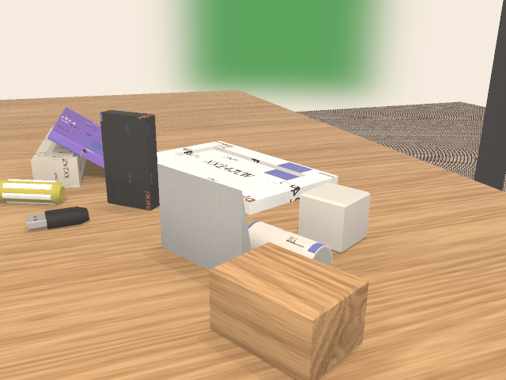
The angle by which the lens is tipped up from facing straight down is 71°.
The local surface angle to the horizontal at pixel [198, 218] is 90°.
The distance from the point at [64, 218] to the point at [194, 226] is 104 millimeters.
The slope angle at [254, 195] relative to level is 1°.
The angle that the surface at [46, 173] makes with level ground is 90°.
